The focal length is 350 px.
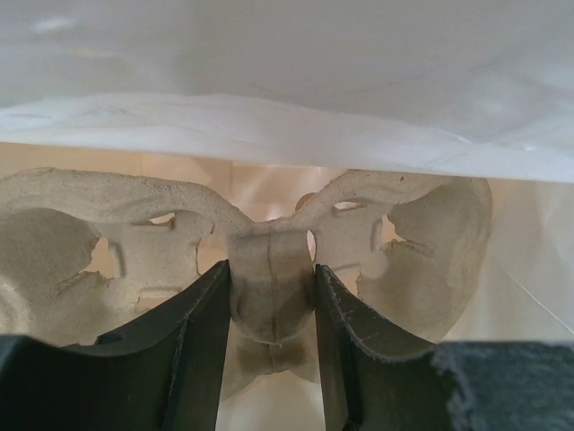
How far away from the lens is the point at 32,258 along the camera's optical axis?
0.13m

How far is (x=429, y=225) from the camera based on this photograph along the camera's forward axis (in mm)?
149

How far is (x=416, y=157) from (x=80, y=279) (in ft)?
0.46

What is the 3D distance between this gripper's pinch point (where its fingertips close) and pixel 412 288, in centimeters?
6.2

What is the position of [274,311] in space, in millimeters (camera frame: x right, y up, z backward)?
(-7, -35, -133)

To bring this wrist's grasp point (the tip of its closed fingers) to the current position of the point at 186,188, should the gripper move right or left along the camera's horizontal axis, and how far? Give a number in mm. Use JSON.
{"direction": "left", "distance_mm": 26}

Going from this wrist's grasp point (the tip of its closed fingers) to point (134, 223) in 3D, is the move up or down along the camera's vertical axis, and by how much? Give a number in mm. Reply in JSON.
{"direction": "up", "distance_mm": 23}

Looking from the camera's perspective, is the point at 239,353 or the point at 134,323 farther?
the point at 239,353

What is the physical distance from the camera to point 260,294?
5.14 inches

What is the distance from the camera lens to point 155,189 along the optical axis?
0.368 feet

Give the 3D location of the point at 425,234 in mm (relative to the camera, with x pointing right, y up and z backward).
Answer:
(57, -7, -151)

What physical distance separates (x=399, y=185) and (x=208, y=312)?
78mm

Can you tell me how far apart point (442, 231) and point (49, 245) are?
0.16 m

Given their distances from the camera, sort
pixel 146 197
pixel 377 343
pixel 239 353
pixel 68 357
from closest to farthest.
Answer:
pixel 68 357
pixel 377 343
pixel 146 197
pixel 239 353

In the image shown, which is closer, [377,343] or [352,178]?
[377,343]

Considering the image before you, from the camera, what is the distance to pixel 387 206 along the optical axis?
0.456 feet

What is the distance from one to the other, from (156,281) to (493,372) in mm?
131

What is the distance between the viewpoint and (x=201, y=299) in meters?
0.10

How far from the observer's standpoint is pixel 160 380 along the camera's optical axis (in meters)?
0.06

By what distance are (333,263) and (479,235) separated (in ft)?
0.20

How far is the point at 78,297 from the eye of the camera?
0.14m

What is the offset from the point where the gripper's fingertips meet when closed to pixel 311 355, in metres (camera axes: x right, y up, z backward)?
(0.016, -0.034, 0.000)

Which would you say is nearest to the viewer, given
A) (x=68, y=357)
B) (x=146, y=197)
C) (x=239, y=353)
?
(x=68, y=357)

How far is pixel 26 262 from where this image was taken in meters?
0.12

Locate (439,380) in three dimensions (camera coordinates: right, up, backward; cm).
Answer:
(1.5, -1.6, -3.5)

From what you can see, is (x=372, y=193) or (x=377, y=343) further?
(x=372, y=193)

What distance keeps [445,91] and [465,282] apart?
0.08 m
